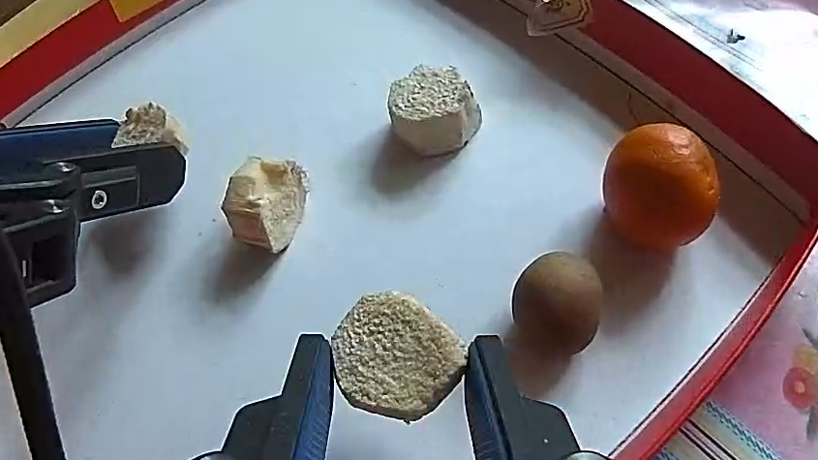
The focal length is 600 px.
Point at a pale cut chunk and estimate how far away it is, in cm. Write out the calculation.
Pixel: (396, 357)
Endpoints: (344, 317), (441, 400)
Apparent span = sqrt((441 - 344)**2 + (400 - 317)**2) = 128 px
Physical span ~ 2.6 cm
Distance = focal length * physical span / apparent span = 600 * 2.6 / 128 = 12.2 cm
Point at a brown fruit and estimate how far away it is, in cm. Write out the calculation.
Pixel: (558, 296)
Endpoints: (556, 252), (556, 353)
Apparent span = 353 - 252 = 101 px
Physical span ~ 2.5 cm
Distance = focal length * physical span / apparent span = 600 * 2.5 / 101 = 14.9 cm
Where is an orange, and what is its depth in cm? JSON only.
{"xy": [660, 174], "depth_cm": 14.4}
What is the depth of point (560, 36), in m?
0.219
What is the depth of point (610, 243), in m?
0.166
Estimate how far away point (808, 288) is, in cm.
15.1
